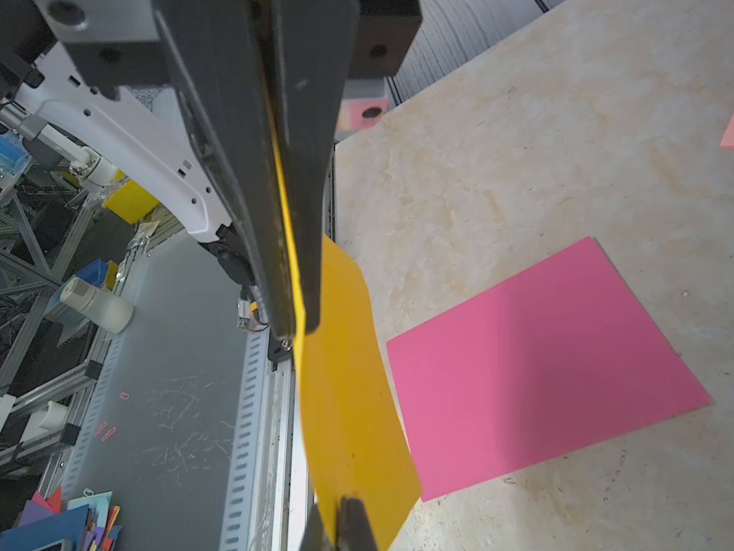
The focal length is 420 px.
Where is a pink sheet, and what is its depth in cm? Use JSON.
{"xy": [547, 366], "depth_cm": 33.0}
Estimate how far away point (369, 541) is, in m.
0.079
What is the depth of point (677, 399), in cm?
27.4
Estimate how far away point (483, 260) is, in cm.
41.1
